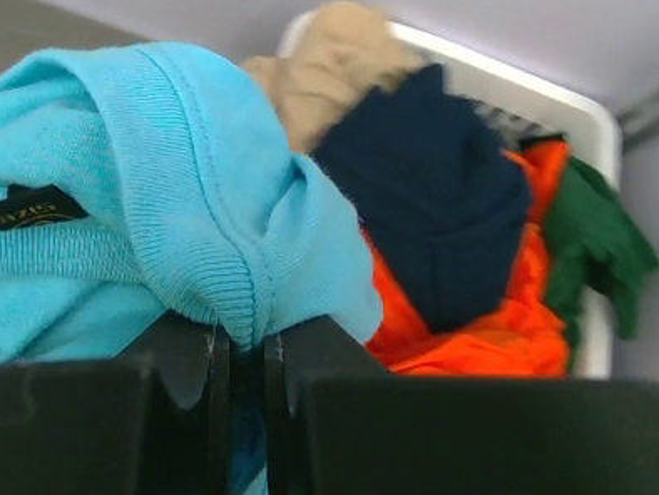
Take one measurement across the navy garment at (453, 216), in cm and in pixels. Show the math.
True span ≈ 16.2 cm
Endpoints: (369, 92), (504, 292)
Span in the image = √((504 - 369)² + (292 - 92)²) = 241 px
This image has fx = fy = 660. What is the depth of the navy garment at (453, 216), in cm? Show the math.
Depth = focal length × true span / span in the image = 660 × 16.2 / 241 = 44.4 cm
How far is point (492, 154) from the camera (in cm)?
45.6
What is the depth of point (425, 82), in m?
0.420
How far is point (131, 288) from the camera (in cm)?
12.4
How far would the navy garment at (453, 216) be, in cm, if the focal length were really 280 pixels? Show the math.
Depth = focal length × true span / span in the image = 280 × 16.2 / 241 = 18.8 cm
